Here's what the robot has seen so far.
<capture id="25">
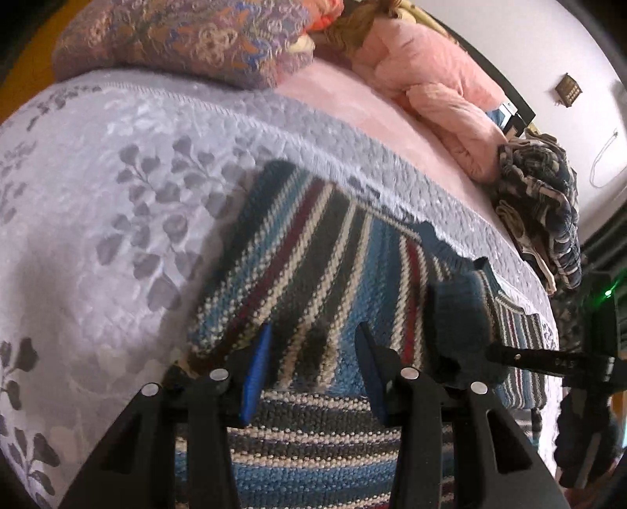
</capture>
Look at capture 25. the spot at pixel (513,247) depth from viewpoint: 18.4 inches
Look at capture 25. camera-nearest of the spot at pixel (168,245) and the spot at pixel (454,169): the spot at pixel (168,245)
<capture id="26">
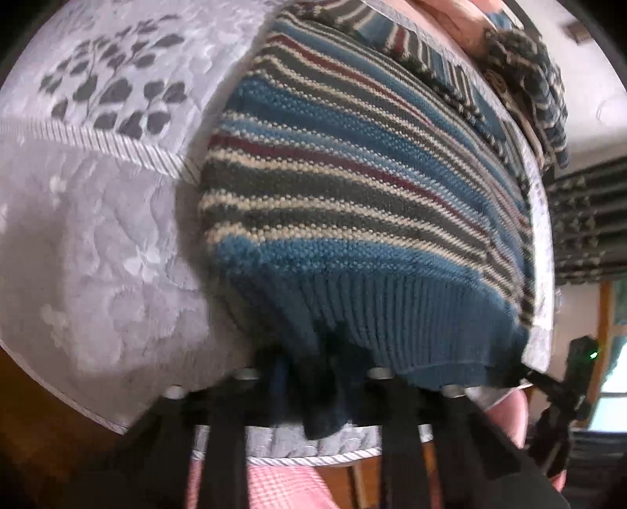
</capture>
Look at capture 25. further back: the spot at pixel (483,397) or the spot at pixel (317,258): the spot at pixel (317,258)
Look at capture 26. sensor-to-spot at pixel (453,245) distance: 7.5 inches
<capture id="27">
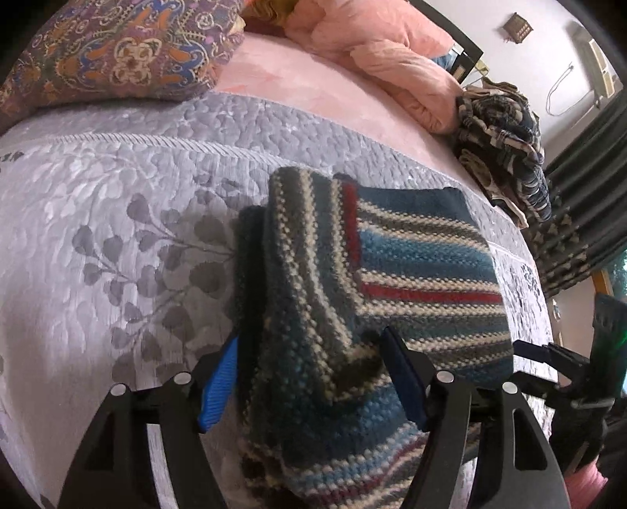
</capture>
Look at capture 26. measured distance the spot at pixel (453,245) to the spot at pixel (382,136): 4.5 inches
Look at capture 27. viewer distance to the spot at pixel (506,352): 5.3 inches
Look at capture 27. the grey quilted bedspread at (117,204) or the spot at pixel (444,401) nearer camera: the spot at pixel (444,401)
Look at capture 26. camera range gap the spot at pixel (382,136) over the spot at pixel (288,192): 1.4 inches
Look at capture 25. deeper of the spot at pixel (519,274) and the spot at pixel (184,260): the spot at pixel (519,274)
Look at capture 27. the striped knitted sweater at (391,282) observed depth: 5.6 inches
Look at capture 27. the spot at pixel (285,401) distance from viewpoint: 3.7 inches
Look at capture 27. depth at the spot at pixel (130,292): 5.3 inches
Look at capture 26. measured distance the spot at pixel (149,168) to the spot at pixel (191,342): 4.0 inches
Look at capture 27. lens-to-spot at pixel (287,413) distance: 3.7 inches
